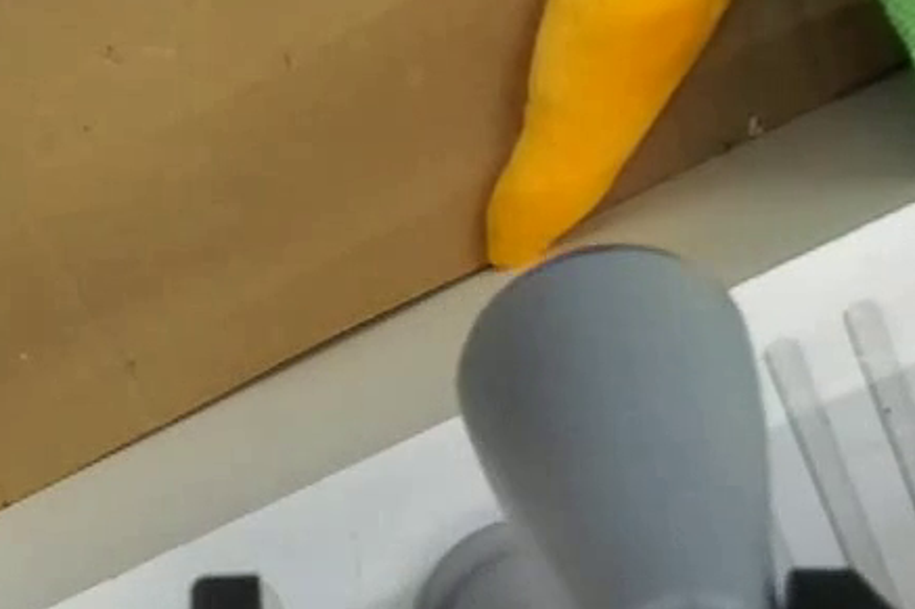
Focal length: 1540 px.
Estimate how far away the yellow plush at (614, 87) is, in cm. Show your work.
True size ~ 3.7 cm
Edges: (530, 53), (667, 108)
Size in pixels = sqrt((667 - 530)**2 + (108 - 53)**2) = 148 px
Distance from the camera = focal length * true size / size in pixels = 1540 * 3.7 / 148 = 38.5 cm
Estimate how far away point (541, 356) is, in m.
0.188
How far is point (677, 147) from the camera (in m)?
0.423
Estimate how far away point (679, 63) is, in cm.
38.5
